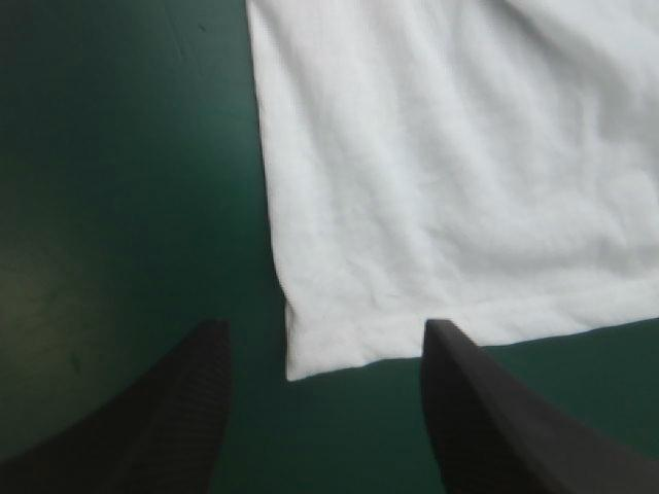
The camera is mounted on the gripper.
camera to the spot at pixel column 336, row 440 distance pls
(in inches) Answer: 9.4 inches.
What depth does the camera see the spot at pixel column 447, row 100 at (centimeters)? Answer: 22.2 centimeters.
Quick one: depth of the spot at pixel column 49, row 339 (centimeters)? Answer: 21.4 centimeters.
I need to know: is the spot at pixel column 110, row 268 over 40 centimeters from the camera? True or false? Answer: False.
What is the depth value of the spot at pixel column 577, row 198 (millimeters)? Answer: 238 millimeters.
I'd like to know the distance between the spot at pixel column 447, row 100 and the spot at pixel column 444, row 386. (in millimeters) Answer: 151 millimeters.
